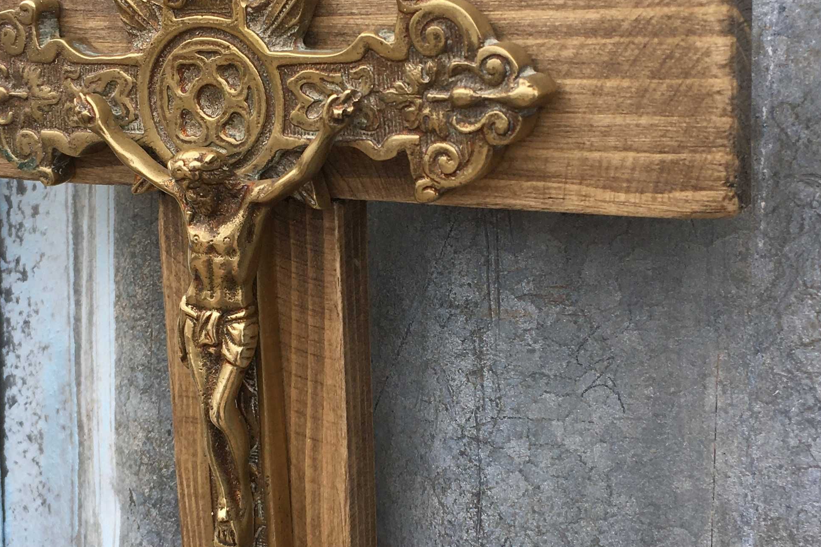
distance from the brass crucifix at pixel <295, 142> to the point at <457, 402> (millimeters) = 106
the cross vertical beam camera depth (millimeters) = 535
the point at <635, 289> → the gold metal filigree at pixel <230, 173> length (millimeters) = 125
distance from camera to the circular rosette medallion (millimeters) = 527
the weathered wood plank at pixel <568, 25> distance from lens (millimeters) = 474
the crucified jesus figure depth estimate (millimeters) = 527
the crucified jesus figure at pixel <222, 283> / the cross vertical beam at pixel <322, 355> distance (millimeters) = 38
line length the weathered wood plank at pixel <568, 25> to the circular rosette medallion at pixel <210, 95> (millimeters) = 115
